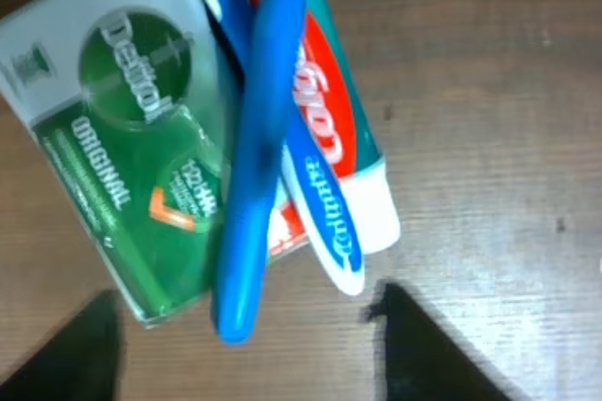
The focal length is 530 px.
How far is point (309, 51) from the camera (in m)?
0.131
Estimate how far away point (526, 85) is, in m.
0.154
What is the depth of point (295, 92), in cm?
13.0
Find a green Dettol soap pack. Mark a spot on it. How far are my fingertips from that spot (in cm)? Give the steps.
Where the fingertips would meet: at (228, 317), depth ≈ 9.5 cm
Green Dettol soap pack: at (106, 66), depth ≈ 12.4 cm
Ahead = object depth − fingertip depth = 12.4 − 9.5 = 2.9 cm
Right of the fingertips ≈ -2.9 cm
Down from the fingertips ≈ -4.8 cm
Straight-line distance = √(ahead² + right² + down²) = √(2.9² + (-2.9)² + (-4.8)²) = 6.3 cm
